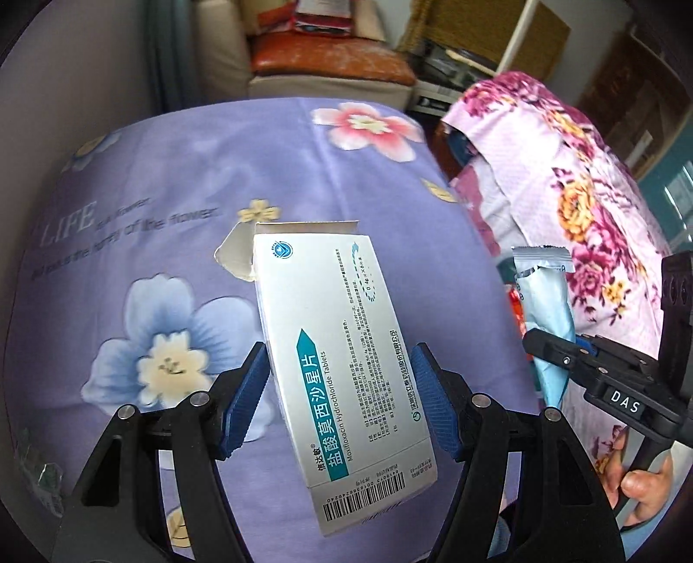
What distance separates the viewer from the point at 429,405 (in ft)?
0.29

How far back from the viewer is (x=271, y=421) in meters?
0.17

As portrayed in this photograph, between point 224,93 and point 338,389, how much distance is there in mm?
1029

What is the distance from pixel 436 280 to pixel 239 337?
0.18 meters

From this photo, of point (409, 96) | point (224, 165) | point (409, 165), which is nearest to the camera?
point (224, 165)

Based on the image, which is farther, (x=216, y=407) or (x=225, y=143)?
(x=225, y=143)

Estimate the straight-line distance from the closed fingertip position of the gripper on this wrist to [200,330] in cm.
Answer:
12.1

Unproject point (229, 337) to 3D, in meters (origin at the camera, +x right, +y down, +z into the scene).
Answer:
(-0.084, 0.042, 0.188)

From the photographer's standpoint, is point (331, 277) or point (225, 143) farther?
point (225, 143)

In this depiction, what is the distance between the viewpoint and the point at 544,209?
419 mm

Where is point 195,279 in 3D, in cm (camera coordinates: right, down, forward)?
(-12.1, -0.3, 20.2)

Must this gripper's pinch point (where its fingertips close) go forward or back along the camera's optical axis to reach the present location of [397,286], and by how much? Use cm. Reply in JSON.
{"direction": "forward", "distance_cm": 10.3}

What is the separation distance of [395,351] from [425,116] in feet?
4.97

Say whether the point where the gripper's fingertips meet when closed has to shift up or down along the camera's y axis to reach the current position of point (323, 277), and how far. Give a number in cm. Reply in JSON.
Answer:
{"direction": "up", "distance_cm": 3.7}

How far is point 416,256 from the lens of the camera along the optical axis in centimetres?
25.1

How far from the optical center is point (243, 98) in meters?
0.76

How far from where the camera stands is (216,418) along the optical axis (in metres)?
0.07

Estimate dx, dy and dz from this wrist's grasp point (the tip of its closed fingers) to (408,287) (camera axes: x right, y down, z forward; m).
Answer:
(0.063, -0.030, 0.104)

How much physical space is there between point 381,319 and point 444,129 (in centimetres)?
81.4

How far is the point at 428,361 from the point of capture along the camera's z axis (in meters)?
0.10

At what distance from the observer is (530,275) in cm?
14.2

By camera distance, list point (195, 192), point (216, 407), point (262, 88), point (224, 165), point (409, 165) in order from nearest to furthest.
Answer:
1. point (216, 407)
2. point (195, 192)
3. point (224, 165)
4. point (409, 165)
5. point (262, 88)

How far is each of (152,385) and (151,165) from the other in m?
0.26

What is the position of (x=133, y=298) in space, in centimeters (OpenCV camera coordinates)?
(-17.7, 1.4, 17.9)

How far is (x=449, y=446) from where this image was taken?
66mm

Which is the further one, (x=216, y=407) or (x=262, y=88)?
(x=262, y=88)

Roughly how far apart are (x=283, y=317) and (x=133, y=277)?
0.19 metres
